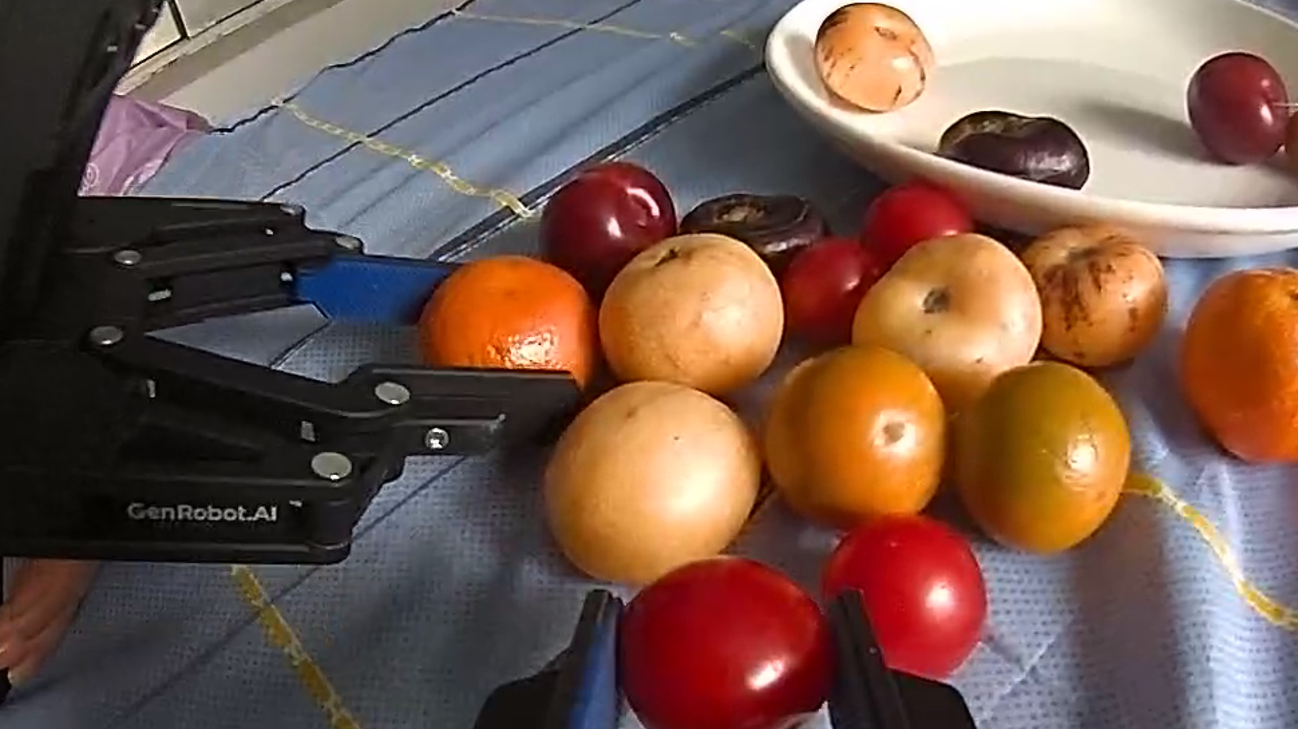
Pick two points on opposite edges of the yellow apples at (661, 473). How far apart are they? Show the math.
Actual size ≈ 4.6 cm
Edges: (548, 522), (752, 434)
Apparent size = √((752 − 548)² + (522 − 434)²) = 222 px
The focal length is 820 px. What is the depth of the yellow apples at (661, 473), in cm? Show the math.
Depth = focal length × actual size / apparent size = 820 × 4.6 / 222 = 17.0 cm
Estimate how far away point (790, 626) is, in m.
0.108
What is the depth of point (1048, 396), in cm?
15.3
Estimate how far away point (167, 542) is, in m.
0.117
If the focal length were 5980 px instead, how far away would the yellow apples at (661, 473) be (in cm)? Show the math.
Depth = focal length × actual size / apparent size = 5980 × 4.6 / 222 = 123.9 cm
